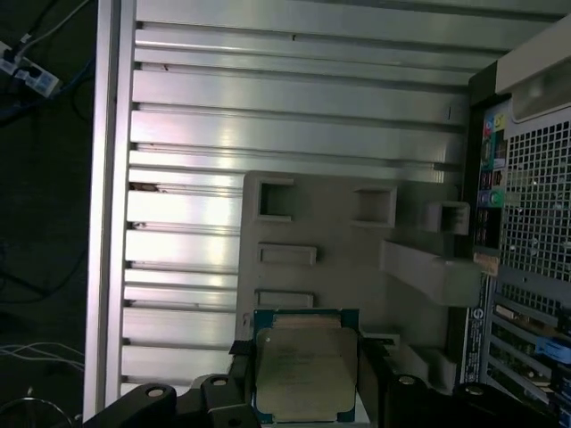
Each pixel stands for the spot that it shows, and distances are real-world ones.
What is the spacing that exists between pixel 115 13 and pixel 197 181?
18.2 centimetres

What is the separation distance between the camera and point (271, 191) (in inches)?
13.73

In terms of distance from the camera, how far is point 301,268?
35.2cm

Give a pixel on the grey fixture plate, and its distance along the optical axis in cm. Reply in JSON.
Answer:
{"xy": [330, 232], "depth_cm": 35.2}

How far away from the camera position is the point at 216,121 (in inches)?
13.77

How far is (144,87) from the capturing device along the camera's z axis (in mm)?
346

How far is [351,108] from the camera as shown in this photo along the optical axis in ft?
1.159

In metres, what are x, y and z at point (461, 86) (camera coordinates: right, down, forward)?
(0.179, -0.135, 0.355)

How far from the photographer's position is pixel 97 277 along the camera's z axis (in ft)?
1.151

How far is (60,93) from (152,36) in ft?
3.263

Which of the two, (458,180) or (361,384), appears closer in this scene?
(361,384)

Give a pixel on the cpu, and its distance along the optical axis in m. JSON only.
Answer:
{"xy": [303, 374], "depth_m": 0.143}

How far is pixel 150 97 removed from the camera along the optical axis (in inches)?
13.66

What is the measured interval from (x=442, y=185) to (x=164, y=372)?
0.342m

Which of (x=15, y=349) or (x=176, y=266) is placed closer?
(x=176, y=266)

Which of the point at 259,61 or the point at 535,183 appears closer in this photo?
the point at 535,183

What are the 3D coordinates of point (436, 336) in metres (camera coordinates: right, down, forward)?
(0.156, 0.122, 0.360)

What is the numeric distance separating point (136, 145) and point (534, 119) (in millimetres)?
353

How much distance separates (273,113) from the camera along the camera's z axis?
0.353 metres
